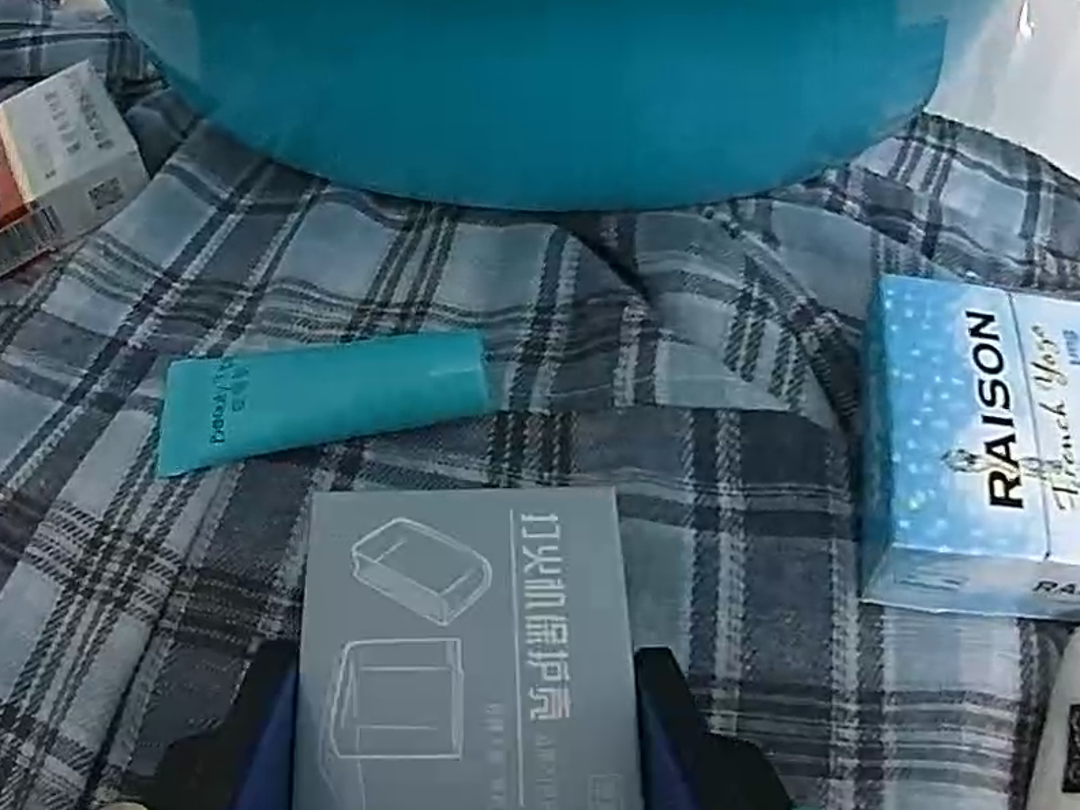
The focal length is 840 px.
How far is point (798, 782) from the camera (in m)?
0.117
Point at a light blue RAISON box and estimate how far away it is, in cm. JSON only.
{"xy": [1075, 468], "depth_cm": 10.8}
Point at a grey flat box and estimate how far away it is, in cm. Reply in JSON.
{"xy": [468, 700], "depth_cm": 10.8}
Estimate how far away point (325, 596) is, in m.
0.117
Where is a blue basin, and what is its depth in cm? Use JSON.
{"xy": [543, 72], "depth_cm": 14.0}
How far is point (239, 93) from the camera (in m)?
0.175
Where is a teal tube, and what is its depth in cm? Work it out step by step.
Position in the image: (325, 400)
Edges: (310, 343), (329, 444)
Apparent size = √((329 - 310)² + (444 - 343)²) = 103 px
Real size ≈ 2.1 cm
Depth = focal length · real size / apparent size = 840 · 2.1 / 103 = 17.1 cm
